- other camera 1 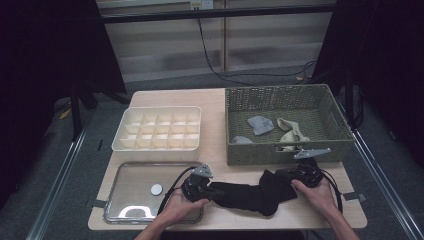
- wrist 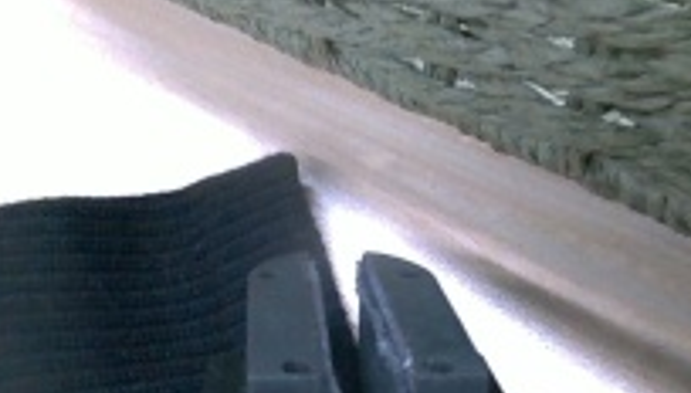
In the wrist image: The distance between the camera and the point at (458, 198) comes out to 12.7 centimetres.
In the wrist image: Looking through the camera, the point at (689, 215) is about 11.0 centimetres away.
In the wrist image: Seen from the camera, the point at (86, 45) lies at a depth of 17.2 centimetres.
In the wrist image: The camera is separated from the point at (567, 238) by 11.8 centimetres.
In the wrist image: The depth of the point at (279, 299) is 8.6 centimetres.
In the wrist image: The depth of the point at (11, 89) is 17.1 centimetres.
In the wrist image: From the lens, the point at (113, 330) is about 10.7 centimetres away.
